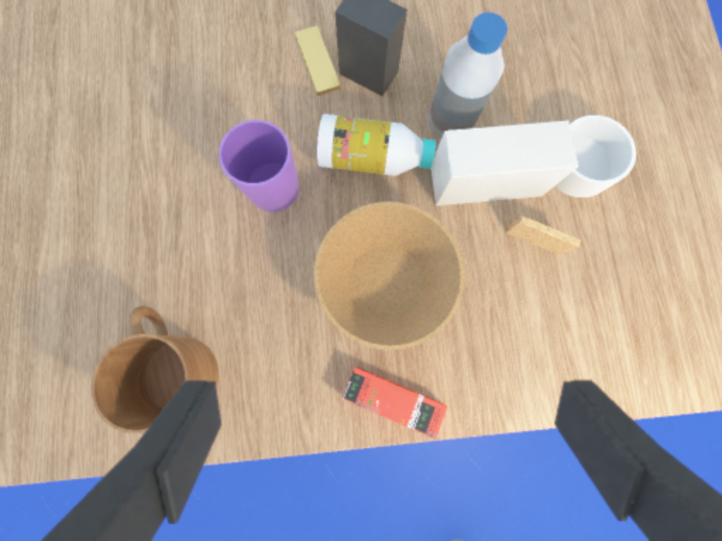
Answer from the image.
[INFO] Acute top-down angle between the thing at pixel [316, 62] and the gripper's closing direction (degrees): 70
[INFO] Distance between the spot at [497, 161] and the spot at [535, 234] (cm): 9.4
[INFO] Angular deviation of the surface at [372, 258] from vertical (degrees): 89
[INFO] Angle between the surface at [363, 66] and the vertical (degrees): 0
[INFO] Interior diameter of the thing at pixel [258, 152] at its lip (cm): 6.1
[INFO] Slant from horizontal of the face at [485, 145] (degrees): 0
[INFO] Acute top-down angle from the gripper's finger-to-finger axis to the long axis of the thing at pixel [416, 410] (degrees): 23
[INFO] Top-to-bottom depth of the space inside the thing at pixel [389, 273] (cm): 5.2
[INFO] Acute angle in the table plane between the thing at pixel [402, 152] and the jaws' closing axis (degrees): 8
